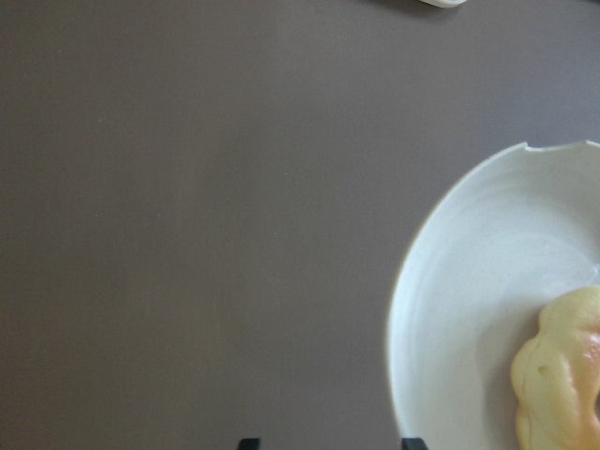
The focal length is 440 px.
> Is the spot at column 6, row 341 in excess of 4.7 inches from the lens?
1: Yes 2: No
1
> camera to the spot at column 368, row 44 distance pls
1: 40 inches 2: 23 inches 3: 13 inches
3
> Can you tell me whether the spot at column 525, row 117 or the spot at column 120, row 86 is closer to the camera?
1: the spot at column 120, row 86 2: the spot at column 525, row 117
1
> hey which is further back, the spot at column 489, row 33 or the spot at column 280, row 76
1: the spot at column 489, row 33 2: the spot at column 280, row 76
1
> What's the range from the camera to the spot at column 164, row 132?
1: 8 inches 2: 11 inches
2
